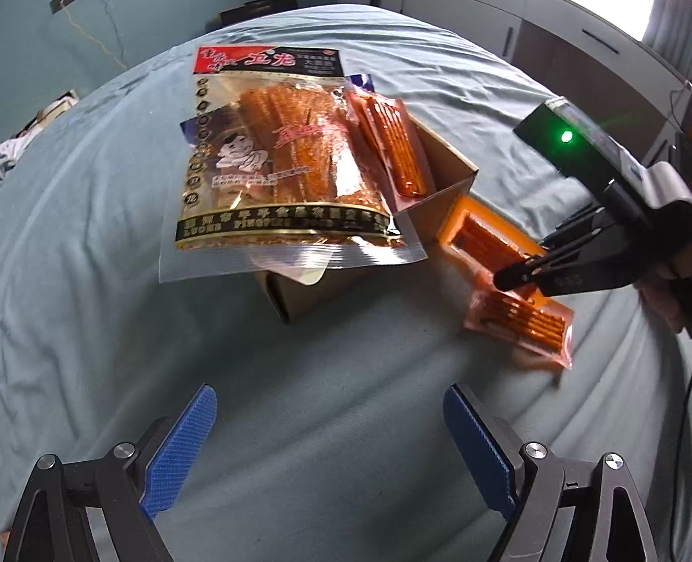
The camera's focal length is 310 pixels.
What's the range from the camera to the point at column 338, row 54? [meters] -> About 0.244 meters
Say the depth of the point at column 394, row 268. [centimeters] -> About 25.5 centimeters
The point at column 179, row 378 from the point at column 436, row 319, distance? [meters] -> About 0.205 meters
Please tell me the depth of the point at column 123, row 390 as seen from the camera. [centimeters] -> About 19.5 centimeters
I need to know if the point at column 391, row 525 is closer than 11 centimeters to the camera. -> No
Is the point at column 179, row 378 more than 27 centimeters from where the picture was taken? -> No
